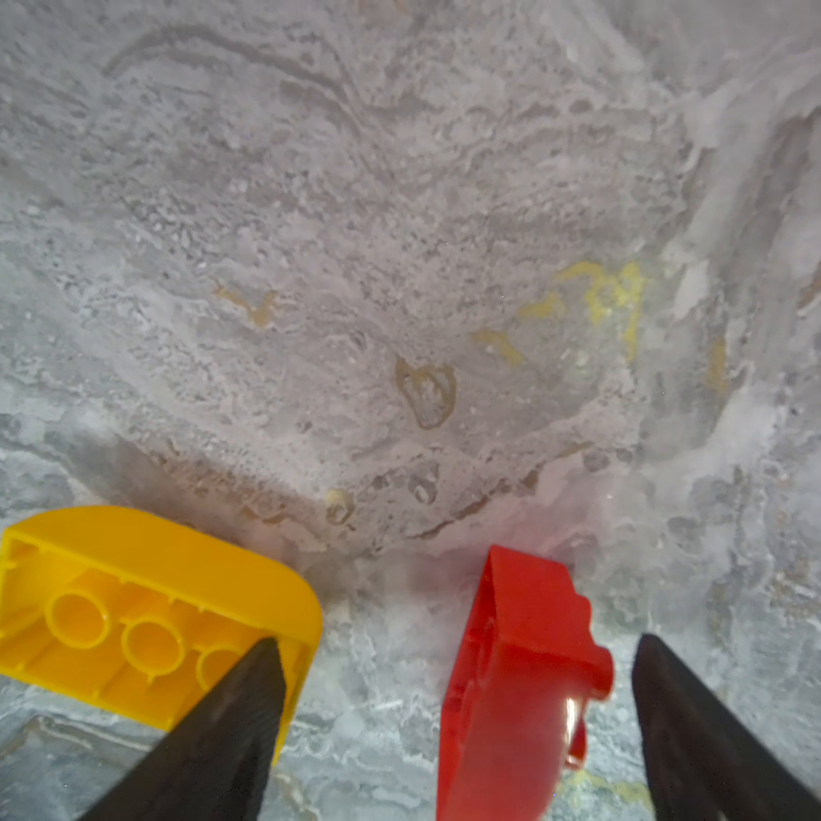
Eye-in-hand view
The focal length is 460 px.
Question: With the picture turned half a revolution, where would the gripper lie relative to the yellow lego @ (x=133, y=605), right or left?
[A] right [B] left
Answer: B

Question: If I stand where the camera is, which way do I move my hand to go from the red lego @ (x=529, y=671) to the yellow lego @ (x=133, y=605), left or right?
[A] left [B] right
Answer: A

